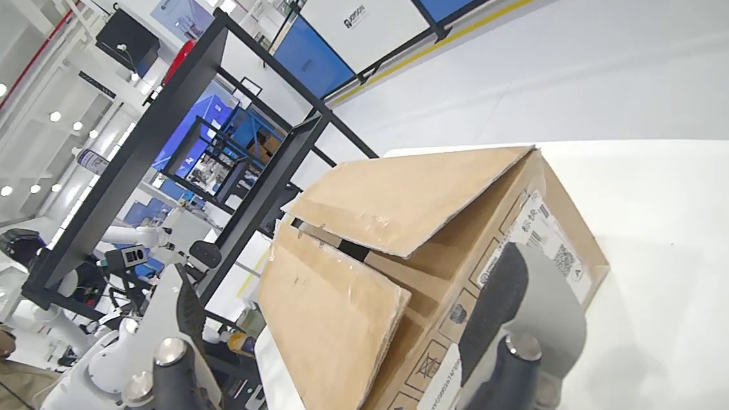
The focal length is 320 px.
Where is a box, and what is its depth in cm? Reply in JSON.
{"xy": [359, 295], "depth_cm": 21.8}
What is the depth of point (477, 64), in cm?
205.3
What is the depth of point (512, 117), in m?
1.515
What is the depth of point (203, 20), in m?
3.204
